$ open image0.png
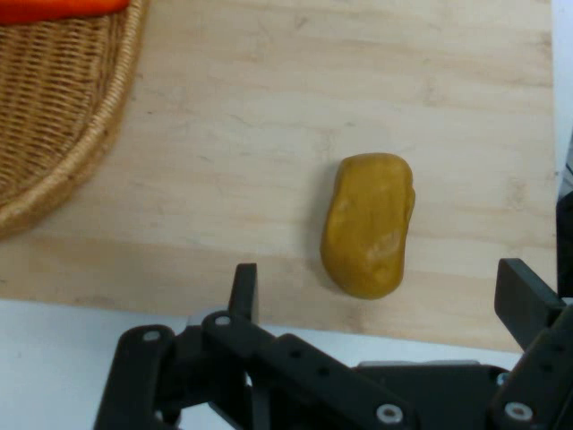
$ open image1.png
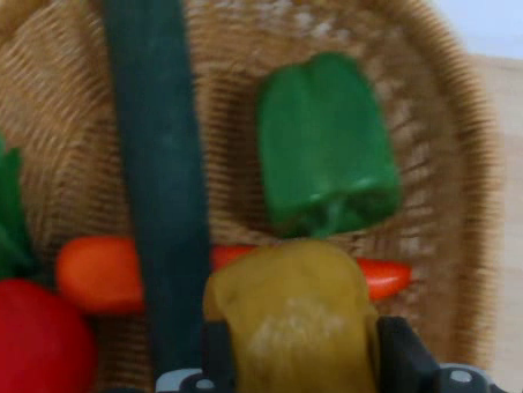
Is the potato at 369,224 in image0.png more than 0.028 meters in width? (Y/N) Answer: Y
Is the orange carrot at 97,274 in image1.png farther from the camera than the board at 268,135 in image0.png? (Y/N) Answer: N
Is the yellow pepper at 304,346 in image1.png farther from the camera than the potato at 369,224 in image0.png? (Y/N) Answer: N
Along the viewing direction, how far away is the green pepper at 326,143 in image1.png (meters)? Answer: ~0.312 meters
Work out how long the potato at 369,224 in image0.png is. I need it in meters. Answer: ~0.092 meters
